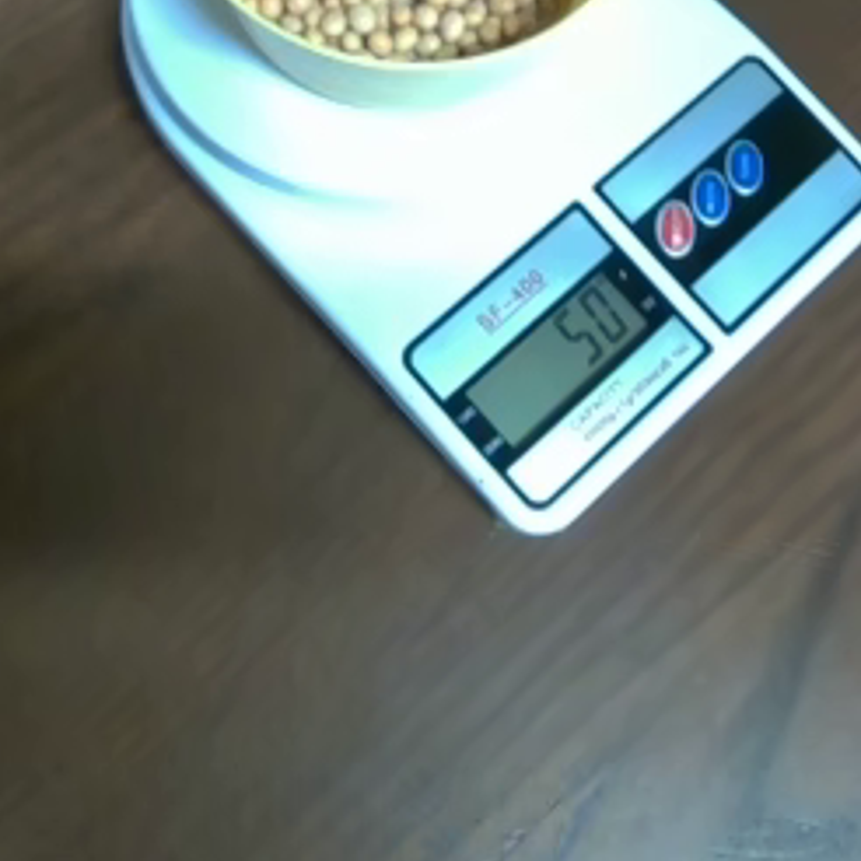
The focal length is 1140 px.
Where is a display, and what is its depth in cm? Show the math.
Location: (582, 337)
Edges: (490, 417), (624, 300)
Size in the image = √((624 - 490)² + (417 - 300)²) = 178 px
Actual size ≈ 4.9 cm
Depth = focal length × actual size / size in the image = 1140 × 4.9 / 178 = 31.4 cm
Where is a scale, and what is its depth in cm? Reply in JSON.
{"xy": [551, 243], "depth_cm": 31.0}
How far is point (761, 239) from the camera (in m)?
0.318
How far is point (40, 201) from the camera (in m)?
0.333
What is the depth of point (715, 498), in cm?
30.8
